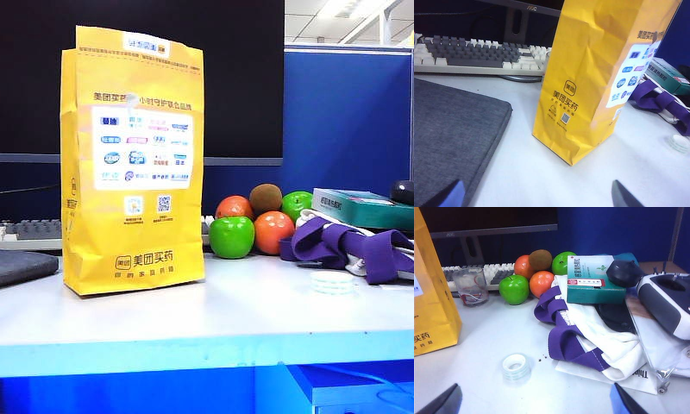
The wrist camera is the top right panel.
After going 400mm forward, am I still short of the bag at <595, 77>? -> no
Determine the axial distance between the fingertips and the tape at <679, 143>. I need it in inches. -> about 10.7in
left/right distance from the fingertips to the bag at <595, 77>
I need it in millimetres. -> right: 55mm
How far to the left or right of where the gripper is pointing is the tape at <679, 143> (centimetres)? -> right: 27.6cm
